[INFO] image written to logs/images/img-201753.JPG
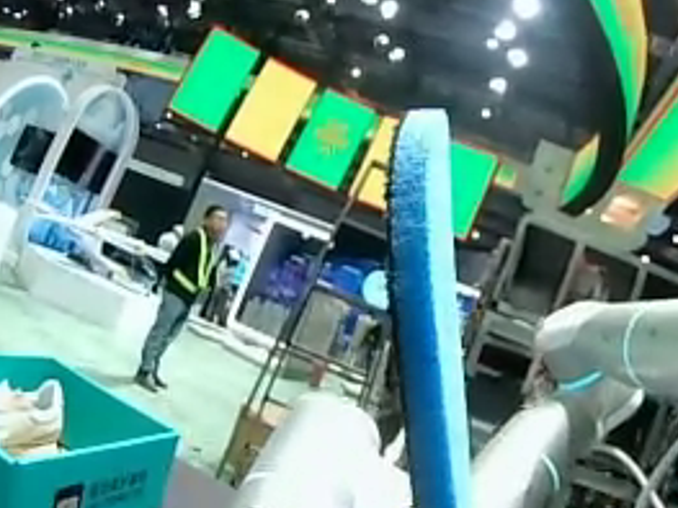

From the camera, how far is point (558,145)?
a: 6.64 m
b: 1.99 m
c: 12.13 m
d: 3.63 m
a
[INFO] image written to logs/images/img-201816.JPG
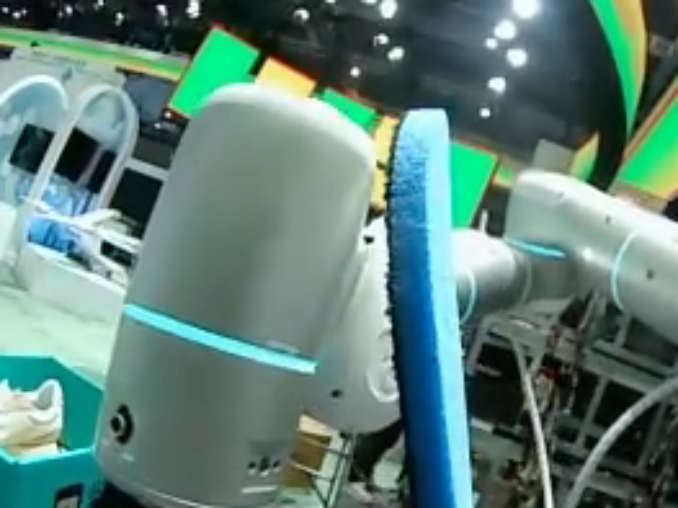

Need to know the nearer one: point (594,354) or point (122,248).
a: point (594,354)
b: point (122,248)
a
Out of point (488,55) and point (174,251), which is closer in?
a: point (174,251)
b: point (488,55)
a
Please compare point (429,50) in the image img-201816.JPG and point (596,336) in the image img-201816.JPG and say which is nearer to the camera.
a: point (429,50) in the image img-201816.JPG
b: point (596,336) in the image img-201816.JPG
b
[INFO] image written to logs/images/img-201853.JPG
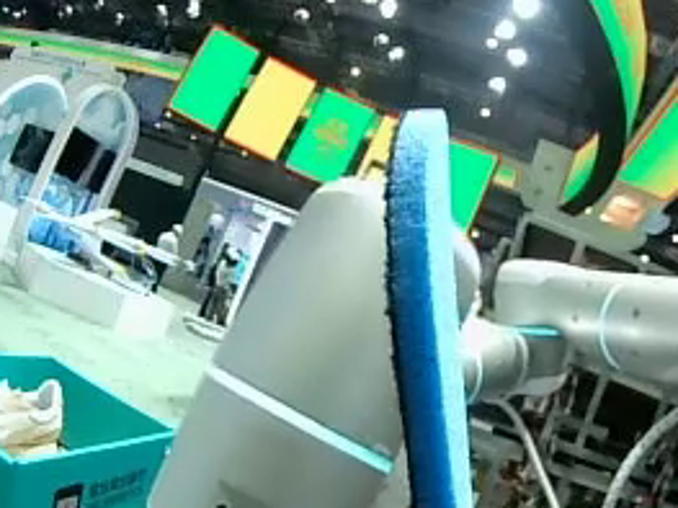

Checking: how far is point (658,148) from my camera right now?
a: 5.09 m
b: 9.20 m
a
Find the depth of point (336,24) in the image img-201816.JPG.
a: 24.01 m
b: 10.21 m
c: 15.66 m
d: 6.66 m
d
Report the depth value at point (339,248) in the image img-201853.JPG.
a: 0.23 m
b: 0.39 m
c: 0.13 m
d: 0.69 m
a
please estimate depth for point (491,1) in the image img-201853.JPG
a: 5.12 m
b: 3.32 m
a
